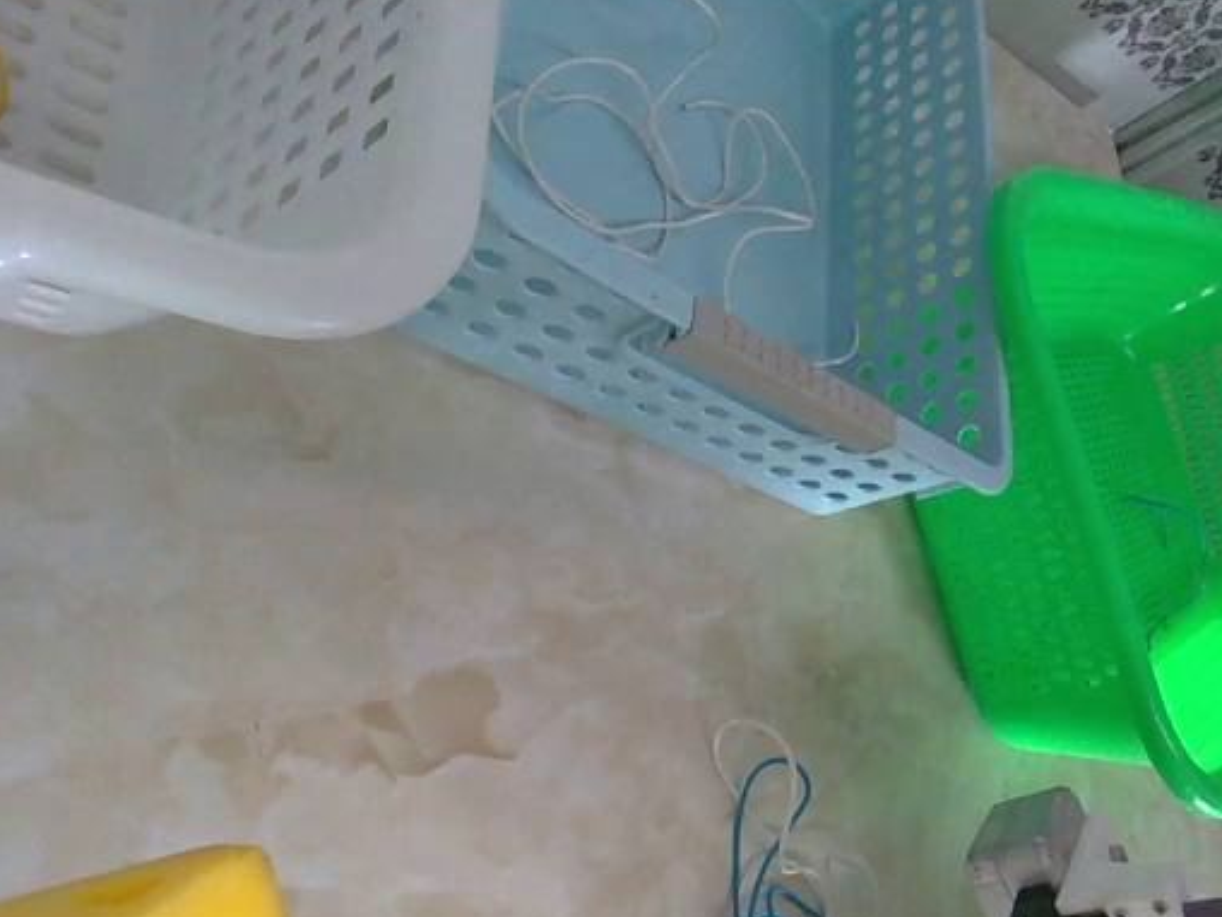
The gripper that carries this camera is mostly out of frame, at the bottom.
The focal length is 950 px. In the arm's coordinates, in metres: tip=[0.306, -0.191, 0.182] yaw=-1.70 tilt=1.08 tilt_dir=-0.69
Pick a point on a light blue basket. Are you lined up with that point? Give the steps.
Light blue basket: pixel (867, 63)
Going straight down, the gripper lands at: (206, 914)
Error right in the picture: about 0.194 m
Error up in the picture: about 0.378 m
Picture right, in the arm's axes = (cos(yaw), sin(yaw)) = (cos(-1.70), sin(-1.70)) = (-0.129, -0.992)
Picture up, in the arm's axes = (-sin(yaw), cos(yaw)) = (0.992, -0.129)
Move = error right * picture right + error up * picture up = 0.194 * (-0.129, -0.992) + 0.378 * (0.992, -0.129) = (0.350, -0.241) m
New position = tip + move = (0.306, -0.191) + (0.350, -0.241) = (0.656, -0.432) m
Length of the move = sqrt(0.350^2 + (-0.241)^2) = 0.425 m
Lined up (within 0.02 m)? 0.425 >= 0.02, so no
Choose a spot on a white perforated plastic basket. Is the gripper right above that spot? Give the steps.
White perforated plastic basket: pixel (236, 148)
Going straight down, the gripper lands at: (206, 914)
Error right in the picture: about -0.041 m (measured in the arm's xy plane; from this camera angle, the point appears right of the landing spot)
Error up in the picture: about 0.157 m
Picture right, in the arm's axes = (cos(yaw), sin(yaw)) = (cos(-1.70), sin(-1.70)) = (-0.129, -0.992)
Picture up, in the arm's axes = (-sin(yaw), cos(yaw)) = (0.992, -0.129)
Move = error right * picture right + error up * picture up = -0.041 * (-0.129, -0.992) + 0.157 * (0.992, -0.129) = (0.161, 0.020) m
New position = tip + move = (0.306, -0.191) + (0.161, 0.020) = (0.467, -0.171) m
Length of the move = sqrt(0.161^2 + 0.020^2) = 0.162 m
Lined up (within 0.02 m)? 0.162 >= 0.02, so no
